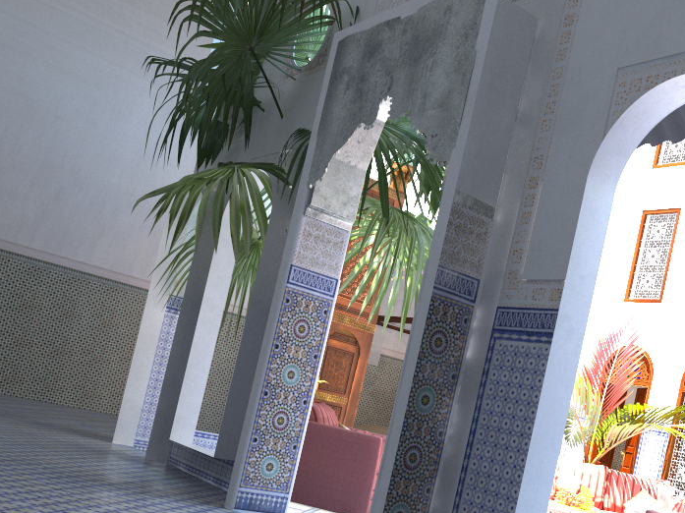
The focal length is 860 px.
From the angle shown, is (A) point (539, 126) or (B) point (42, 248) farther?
(B) point (42, 248)

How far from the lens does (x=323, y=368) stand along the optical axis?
6.84m

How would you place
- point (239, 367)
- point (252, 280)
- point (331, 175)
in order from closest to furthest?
point (331, 175) → point (239, 367) → point (252, 280)

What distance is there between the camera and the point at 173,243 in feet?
15.8

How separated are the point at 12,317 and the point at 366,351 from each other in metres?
3.55

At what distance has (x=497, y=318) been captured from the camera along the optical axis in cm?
328

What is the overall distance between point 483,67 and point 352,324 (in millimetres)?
3788

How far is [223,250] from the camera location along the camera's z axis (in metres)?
5.40

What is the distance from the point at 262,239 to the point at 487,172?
1843mm

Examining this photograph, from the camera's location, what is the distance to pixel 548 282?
311 centimetres

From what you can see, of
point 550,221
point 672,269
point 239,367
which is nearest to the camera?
point 550,221

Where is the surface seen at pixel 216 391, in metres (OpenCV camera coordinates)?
(-1.38, 1.48, 9.43)

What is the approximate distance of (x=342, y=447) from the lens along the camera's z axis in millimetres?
5350

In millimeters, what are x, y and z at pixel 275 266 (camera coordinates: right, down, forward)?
(-368, 63, 4853)

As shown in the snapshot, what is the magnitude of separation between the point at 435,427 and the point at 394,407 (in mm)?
237

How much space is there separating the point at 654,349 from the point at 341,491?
4.20 metres

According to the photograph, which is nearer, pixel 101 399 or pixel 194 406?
pixel 194 406

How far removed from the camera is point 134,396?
605 cm

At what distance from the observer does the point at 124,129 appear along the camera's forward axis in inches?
355

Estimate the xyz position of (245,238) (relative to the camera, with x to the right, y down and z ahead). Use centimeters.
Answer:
(-54, -9, 495)

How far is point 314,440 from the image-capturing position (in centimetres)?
539

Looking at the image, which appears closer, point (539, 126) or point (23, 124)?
point (539, 126)

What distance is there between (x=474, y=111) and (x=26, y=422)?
13.8 ft
